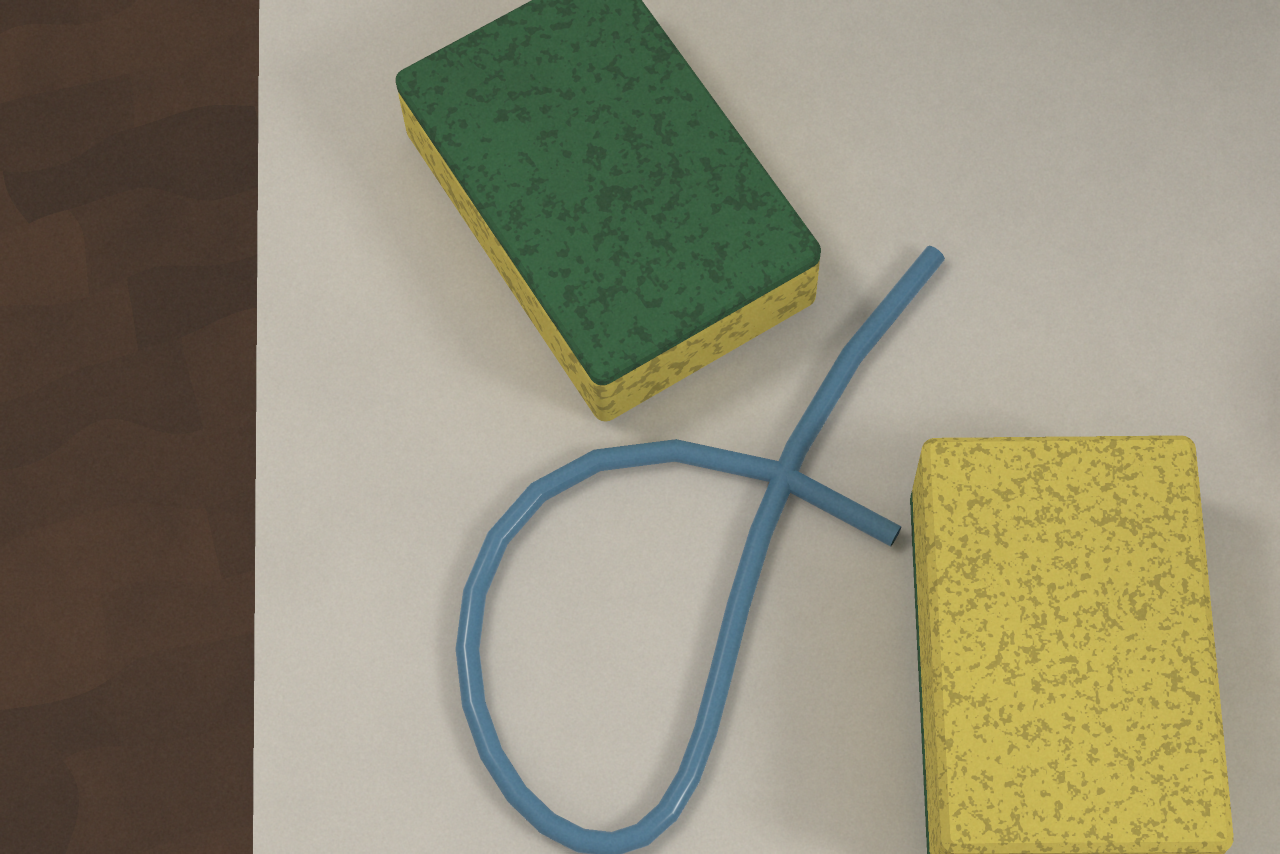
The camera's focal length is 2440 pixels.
(1) What's the range from the camera to the sponge near (609, 194)? No need to be exact.
Solution: In camera coordinates, the sponge near (609, 194) has a depth of 658 mm.
(2) What's the depth to the spot at (1115, 728)? No need to be exact.
Solution: The camera sees the spot at (1115, 728) at a depth of 592 mm.
(3) Work out which of the spot at (1184, 75) and the spot at (1041, 666) is closer to the camera.
Solution: Depth-wise, of the spot at (1184, 75) and the spot at (1041, 666), the nearer is the spot at (1041, 666).
(4) Determine whether the spot at (994, 206) is positioned farther from the camera than the spot at (130, 132). Answer yes or no.
Solution: No.
(5) How far from the camera would you say the spot at (1032, 530) is? No need to be exact.
Solution: From the lens, the spot at (1032, 530) is about 611 mm away.
